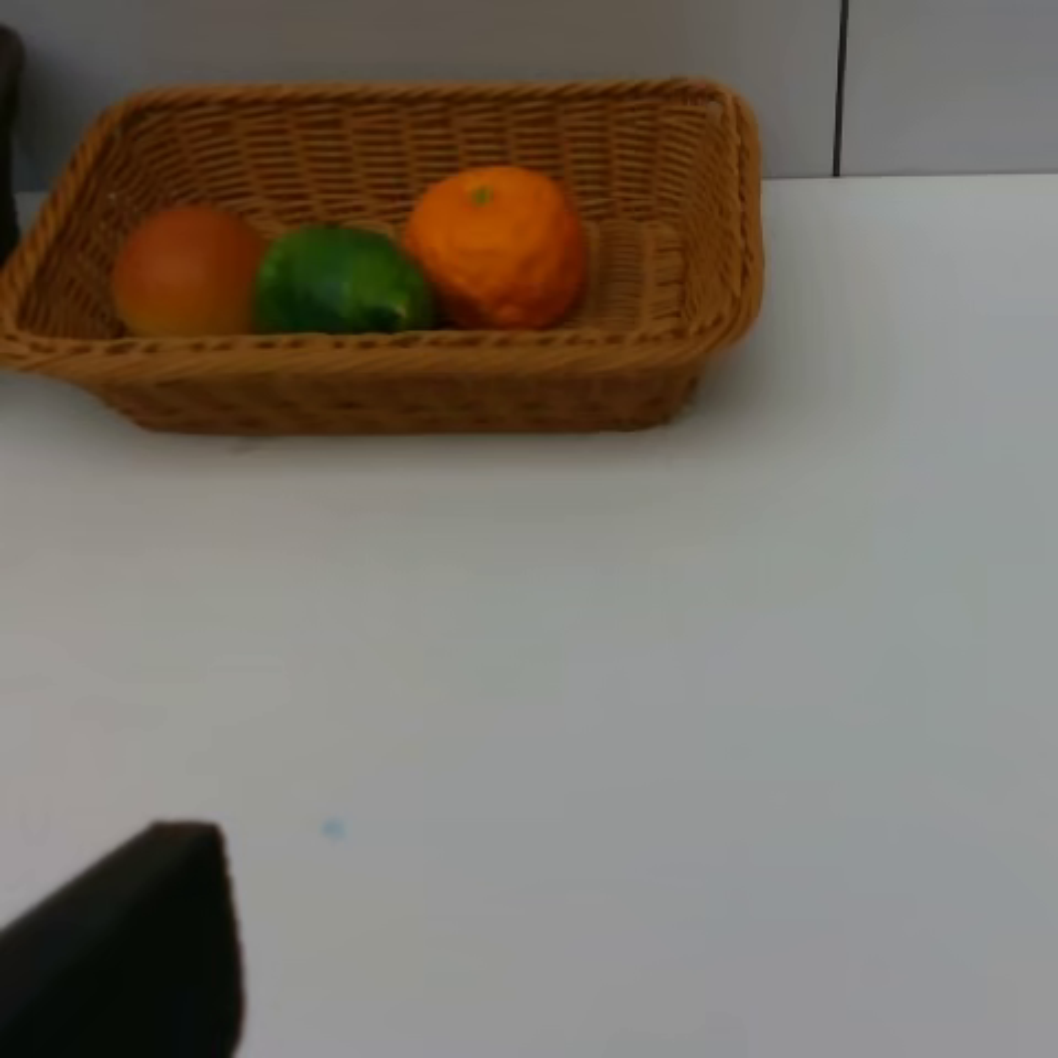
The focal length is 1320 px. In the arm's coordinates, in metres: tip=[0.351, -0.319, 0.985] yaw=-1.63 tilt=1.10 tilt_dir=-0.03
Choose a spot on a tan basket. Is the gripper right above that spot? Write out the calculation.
Tan basket: at (373, 397)
Where the gripper would land: below the picture
Error right in the picture: about -0.146 m
Error up in the picture: about 0.329 m
Picture right, in the arm's axes = (cos(yaw), sin(yaw)) = (cos(-1.63), sin(-1.63)) = (-0.059, -0.998)
Picture up, in the arm's axes = (-sin(yaw), cos(yaw)) = (0.998, -0.059)
Move = error right * picture right + error up * picture up = -0.146 * (-0.059, -0.998) + 0.329 * (0.998, -0.059) = (0.337, 0.126) m
Target = tip + move = (0.351, -0.319) + (0.337, 0.126) = (0.688, -0.193) m
Length of the move = sqrt(0.337^2 + 0.126^2) = 0.360 m
Lined up (within 0.02 m)? 0.360 >= 0.02, so no
